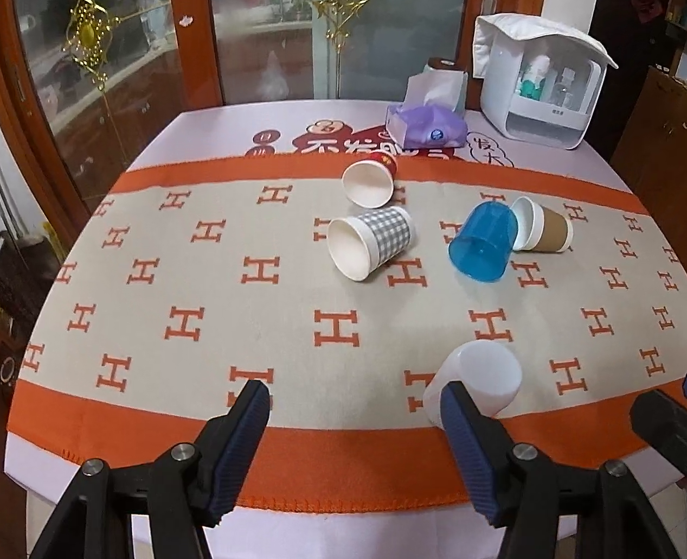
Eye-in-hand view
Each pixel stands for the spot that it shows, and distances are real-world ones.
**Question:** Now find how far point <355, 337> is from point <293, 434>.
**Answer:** 122 mm.

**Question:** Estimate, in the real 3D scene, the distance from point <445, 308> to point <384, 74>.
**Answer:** 698 mm.

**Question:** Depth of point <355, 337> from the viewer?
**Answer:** 351 mm.

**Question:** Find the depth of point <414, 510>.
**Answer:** 239 mm.

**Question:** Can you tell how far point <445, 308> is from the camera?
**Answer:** 375 mm.

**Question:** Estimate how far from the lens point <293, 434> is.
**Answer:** 285 mm.

